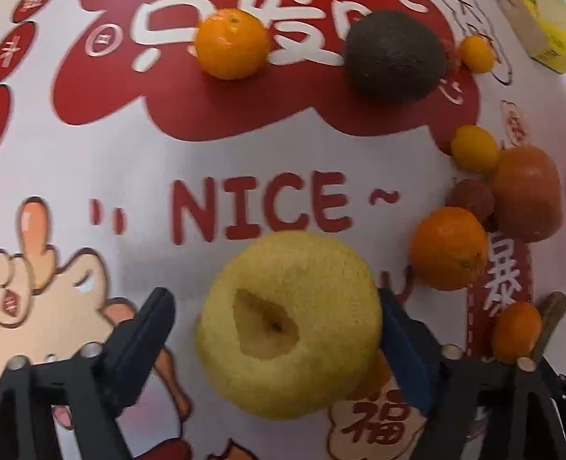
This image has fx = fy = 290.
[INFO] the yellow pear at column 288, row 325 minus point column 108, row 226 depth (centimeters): -4
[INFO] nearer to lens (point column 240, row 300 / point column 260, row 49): point column 240, row 300
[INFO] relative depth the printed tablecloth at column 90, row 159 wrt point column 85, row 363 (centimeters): 7
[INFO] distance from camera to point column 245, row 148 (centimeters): 14
